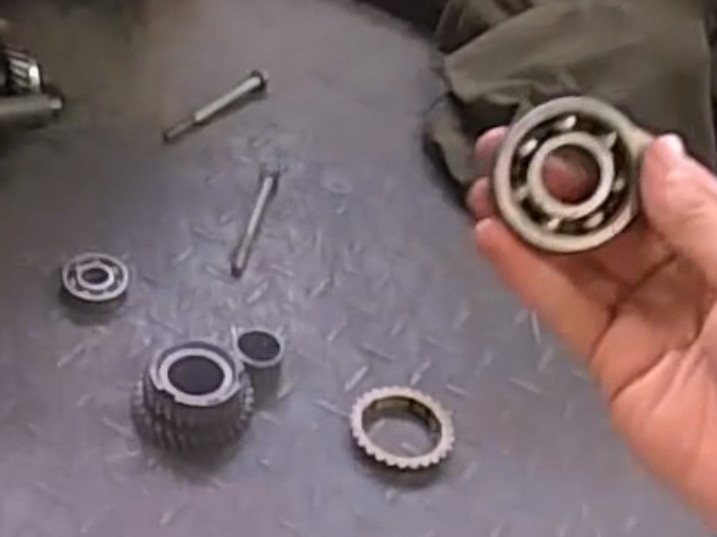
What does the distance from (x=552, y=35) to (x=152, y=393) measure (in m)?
0.427

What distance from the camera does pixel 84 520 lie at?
51.6cm

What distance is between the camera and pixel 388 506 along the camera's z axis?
0.558 meters

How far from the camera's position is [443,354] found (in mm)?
648

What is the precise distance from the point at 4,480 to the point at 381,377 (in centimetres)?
22.1

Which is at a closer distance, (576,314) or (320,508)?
(576,314)

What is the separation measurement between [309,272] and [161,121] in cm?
17.6

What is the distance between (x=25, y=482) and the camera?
524mm

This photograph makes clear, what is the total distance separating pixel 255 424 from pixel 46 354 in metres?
0.123

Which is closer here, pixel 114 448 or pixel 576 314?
pixel 576 314

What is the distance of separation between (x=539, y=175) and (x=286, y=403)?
0.247 m

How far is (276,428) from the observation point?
1.923 feet

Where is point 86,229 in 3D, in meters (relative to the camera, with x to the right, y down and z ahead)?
(-0.170, -0.024, 0.669)

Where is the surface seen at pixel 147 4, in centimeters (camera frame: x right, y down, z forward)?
(-17.2, -20.9, 88.7)

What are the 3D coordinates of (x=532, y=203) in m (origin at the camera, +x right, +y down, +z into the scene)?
(0.058, -0.021, 0.400)

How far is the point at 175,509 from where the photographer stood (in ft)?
1.746

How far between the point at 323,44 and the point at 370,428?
0.391 m

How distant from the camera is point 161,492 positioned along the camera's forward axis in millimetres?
538

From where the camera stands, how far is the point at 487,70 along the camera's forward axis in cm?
82.9

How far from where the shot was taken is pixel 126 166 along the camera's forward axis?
72.6cm
